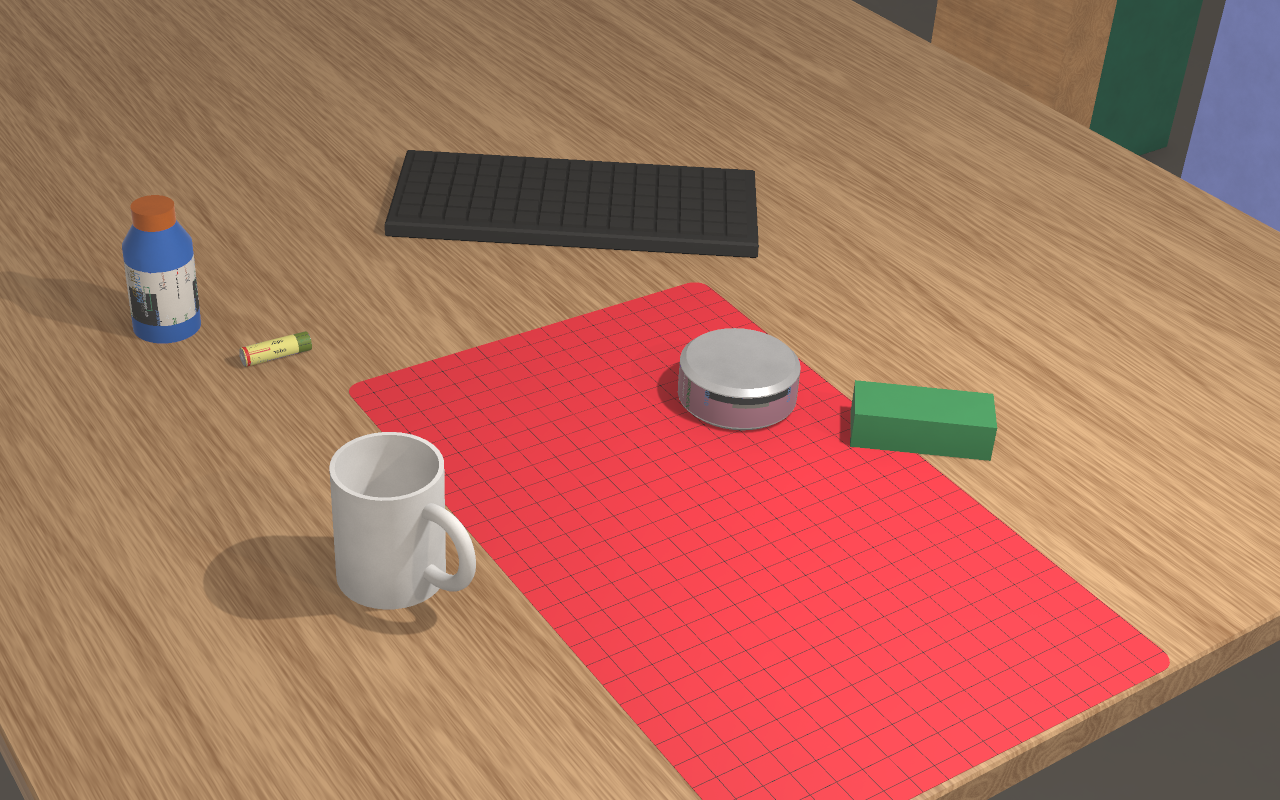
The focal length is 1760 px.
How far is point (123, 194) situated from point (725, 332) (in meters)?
0.539

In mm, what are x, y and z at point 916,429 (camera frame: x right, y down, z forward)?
(189, 20, 1199)

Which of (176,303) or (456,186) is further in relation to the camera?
(456,186)

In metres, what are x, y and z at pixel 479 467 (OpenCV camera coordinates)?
(-0.107, 0.045, 1.173)

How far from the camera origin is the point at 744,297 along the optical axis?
136.9 cm

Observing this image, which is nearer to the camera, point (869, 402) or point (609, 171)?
point (869, 402)

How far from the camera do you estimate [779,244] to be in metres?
1.440

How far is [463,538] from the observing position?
3.320 feet

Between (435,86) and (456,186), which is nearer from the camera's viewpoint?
(456,186)

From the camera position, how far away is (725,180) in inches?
58.92

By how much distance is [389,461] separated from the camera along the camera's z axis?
3.511 feet

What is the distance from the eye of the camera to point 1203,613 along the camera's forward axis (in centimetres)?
108.9

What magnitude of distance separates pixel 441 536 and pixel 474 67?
0.755 meters

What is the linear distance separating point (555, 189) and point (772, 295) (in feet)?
0.710

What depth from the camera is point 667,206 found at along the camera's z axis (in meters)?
1.448

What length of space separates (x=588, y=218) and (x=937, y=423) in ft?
1.223

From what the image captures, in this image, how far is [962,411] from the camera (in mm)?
1206

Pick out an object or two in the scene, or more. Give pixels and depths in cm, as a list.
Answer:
- keyboard (575,204): 144.2 cm
- can (738,379): 121.2 cm
